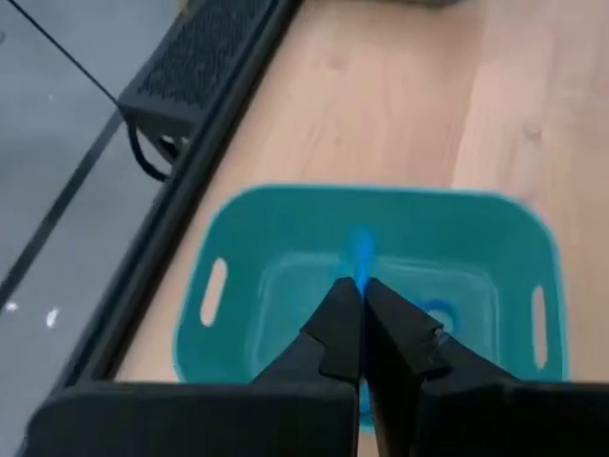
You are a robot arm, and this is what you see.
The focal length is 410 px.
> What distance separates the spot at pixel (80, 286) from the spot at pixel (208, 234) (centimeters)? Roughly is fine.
Straight line: 136 centimeters.
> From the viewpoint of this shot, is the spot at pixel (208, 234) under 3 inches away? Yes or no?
No.
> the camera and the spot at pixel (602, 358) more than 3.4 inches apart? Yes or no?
Yes.
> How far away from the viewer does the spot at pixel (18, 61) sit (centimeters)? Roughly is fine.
Roughly 208 centimeters from the viewpoint.
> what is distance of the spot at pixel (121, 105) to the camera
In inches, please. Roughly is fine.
31 inches.
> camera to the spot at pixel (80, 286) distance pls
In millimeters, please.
That's 1358 millimeters.
